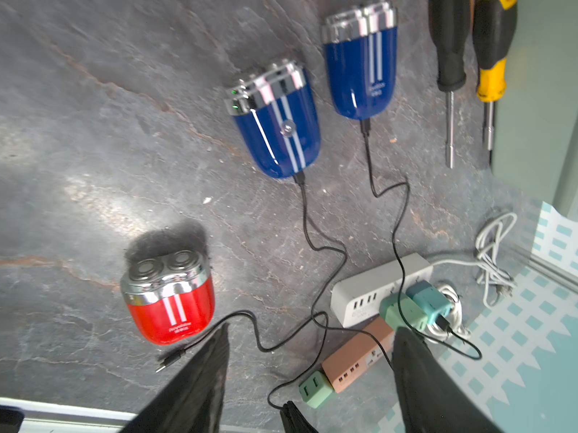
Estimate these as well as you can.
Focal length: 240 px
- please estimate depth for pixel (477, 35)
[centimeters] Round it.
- Approx. 21 centimeters.
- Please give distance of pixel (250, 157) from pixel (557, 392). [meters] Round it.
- Approx. 0.91 meters.
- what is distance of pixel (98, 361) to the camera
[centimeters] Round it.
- Approx. 22 centimeters.
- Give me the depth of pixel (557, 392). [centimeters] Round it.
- Approx. 56 centimeters.
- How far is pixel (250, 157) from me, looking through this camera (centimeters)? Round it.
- Approx. 19 centimeters.
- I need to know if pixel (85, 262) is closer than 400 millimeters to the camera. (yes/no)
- Yes.
